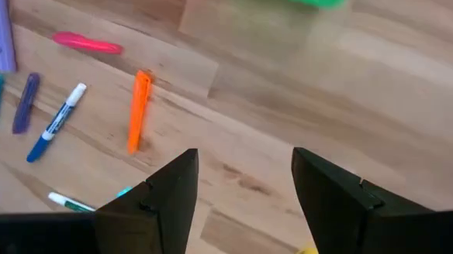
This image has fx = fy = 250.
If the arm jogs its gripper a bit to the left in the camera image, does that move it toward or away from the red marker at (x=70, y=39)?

toward

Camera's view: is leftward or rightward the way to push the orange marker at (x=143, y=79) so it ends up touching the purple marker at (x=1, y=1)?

leftward

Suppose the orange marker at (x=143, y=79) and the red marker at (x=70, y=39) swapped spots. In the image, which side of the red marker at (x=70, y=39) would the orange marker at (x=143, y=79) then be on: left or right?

left

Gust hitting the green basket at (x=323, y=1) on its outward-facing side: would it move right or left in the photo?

left

